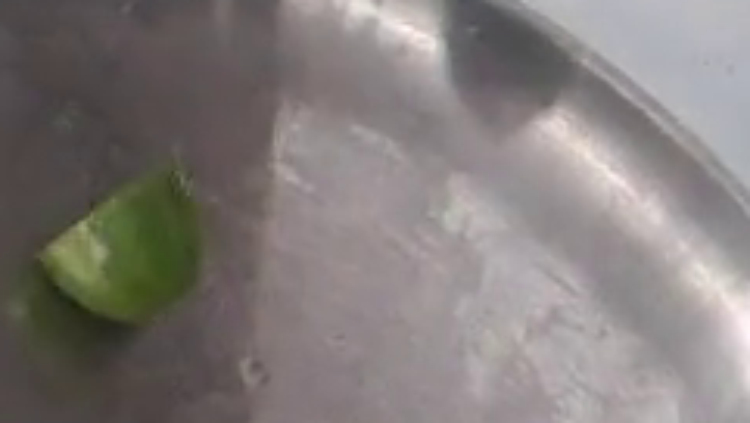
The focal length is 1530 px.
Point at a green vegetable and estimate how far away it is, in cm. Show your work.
Pixel: (122, 262)
Edge pixels: (100, 204), (174, 300)
Apparent span = sqrt((174 - 100)**2 + (300 - 204)**2) = 121 px
Real span ~ 1.8 cm
Depth = focal length * real span / apparent span = 1530 * 1.8 / 121 = 22.8 cm
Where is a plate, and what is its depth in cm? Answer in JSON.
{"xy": [496, 393], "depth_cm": 24.6}
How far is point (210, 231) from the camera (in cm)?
23.5
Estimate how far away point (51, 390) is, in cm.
21.5
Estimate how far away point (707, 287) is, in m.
0.262
